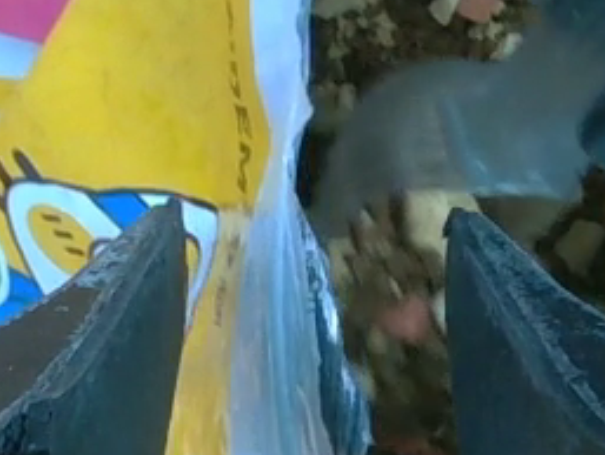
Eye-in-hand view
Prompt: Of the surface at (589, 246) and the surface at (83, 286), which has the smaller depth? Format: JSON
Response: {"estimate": "surface at (83, 286)"}

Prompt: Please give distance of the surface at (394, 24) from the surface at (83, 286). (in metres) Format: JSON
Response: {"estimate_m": 0.222}

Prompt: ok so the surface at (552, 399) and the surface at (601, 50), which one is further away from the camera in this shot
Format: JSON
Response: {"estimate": "surface at (601, 50)"}

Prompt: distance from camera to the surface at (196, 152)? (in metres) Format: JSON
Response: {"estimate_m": 0.155}

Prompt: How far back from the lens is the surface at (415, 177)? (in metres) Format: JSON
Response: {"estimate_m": 0.236}

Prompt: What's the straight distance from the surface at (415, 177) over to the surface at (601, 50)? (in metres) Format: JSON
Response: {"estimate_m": 0.064}

